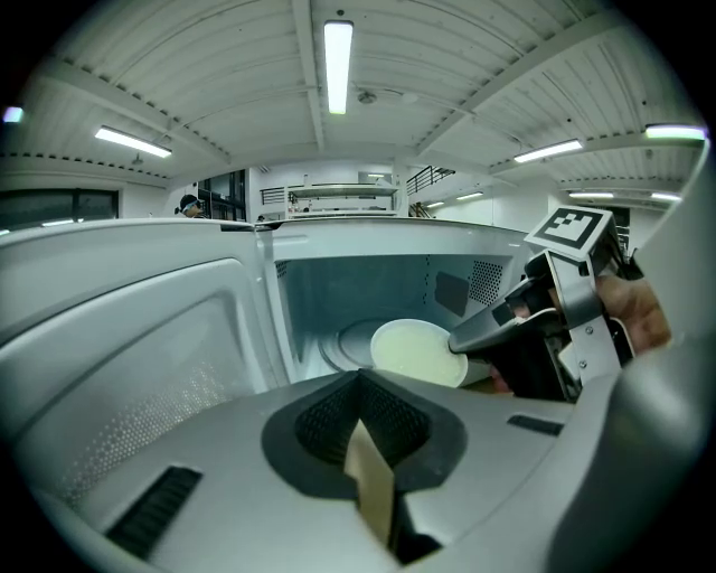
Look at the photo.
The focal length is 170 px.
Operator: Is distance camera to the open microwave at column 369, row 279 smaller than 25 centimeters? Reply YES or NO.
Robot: NO
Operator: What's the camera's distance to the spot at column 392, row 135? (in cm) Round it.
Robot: 248 centimeters
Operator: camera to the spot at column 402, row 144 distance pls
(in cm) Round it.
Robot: 279 centimeters
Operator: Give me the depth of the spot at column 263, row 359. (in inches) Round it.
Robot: 5 inches
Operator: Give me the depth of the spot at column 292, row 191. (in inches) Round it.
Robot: 100 inches
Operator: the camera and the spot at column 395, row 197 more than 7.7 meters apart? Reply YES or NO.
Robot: NO
